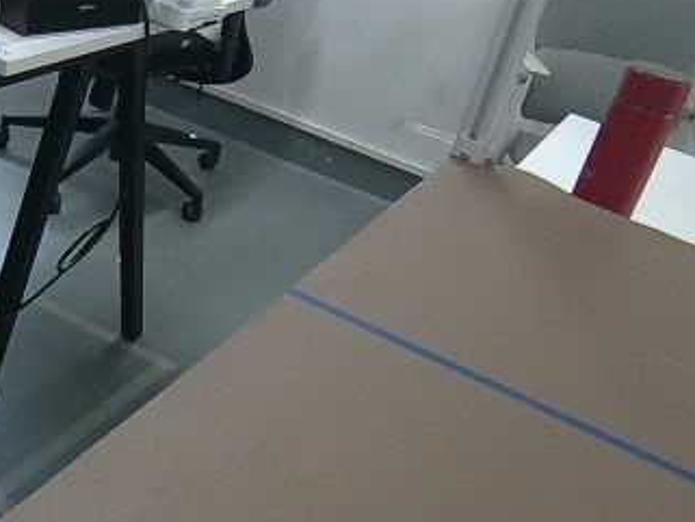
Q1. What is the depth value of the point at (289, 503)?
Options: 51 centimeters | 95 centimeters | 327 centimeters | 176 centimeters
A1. 51 centimeters

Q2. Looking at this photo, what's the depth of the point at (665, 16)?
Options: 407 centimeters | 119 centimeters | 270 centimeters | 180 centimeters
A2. 270 centimeters

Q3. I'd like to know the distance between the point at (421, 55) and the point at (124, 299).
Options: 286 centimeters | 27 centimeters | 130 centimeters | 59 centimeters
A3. 130 centimeters

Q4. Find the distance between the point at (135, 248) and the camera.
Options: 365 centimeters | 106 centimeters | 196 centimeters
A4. 196 centimeters

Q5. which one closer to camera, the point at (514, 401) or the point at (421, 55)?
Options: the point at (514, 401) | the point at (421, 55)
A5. the point at (514, 401)

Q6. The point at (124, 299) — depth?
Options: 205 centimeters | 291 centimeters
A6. 205 centimeters

